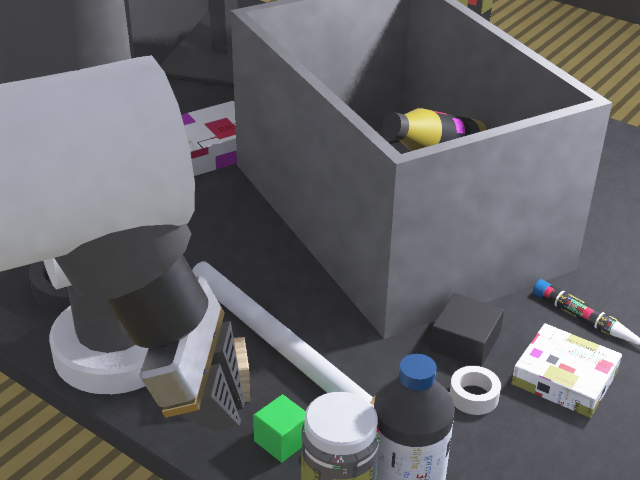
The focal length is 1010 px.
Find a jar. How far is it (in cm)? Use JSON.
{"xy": [340, 439], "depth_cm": 81.2}
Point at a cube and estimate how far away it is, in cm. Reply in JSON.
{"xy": [279, 427], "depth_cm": 92.4}
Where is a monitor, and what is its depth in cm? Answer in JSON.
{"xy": [172, 25], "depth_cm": 141.3}
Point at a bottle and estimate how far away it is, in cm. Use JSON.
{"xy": [428, 128], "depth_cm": 115.2}
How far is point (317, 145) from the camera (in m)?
1.093
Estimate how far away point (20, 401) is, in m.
2.198
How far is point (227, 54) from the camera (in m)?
1.578
